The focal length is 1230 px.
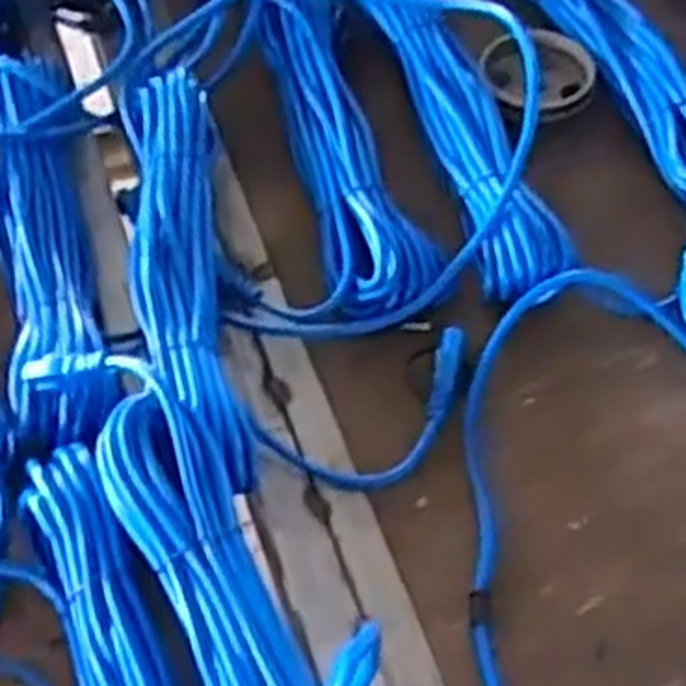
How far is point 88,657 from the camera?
0.656 meters

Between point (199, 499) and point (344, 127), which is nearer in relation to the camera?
point (199, 499)

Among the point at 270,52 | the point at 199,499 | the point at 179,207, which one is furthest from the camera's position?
the point at 270,52

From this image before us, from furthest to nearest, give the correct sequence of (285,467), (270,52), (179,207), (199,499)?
1. (270,52)
2. (179,207)
3. (285,467)
4. (199,499)

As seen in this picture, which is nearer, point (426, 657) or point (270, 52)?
point (426, 657)

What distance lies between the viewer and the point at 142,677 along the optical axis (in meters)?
0.638

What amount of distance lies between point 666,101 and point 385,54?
0.751 feet

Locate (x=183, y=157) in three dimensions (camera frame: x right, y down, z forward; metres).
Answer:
(-0.111, -0.130, 0.862)

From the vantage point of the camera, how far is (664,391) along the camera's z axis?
0.793 m

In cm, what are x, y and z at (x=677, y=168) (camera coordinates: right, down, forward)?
(24.1, -12.5, 87.4)

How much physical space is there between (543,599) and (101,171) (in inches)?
18.93

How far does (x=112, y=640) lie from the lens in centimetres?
65.3

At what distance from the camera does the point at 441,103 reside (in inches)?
36.15

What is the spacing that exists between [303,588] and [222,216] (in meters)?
0.308

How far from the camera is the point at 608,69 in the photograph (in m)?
0.948

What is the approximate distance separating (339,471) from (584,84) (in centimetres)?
39.4

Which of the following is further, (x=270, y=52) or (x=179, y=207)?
(x=270, y=52)

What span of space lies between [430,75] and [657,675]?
0.479m

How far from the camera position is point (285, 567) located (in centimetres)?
71.9

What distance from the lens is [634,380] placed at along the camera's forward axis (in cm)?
80.1

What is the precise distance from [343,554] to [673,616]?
19.5 cm

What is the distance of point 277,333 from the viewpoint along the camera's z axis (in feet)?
2.710

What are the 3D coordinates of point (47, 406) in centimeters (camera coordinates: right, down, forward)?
(-17.6, 3.8, 73.8)
